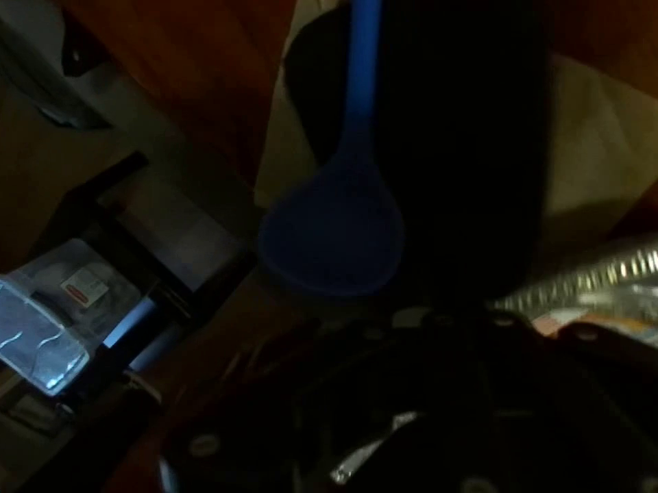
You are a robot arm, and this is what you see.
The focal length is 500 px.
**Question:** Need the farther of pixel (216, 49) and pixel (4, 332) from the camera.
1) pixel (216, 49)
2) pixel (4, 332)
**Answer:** 2

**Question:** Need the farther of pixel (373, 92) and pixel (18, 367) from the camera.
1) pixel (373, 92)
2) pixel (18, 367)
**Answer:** 2

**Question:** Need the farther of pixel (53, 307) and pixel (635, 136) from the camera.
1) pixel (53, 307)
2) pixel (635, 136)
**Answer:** 1

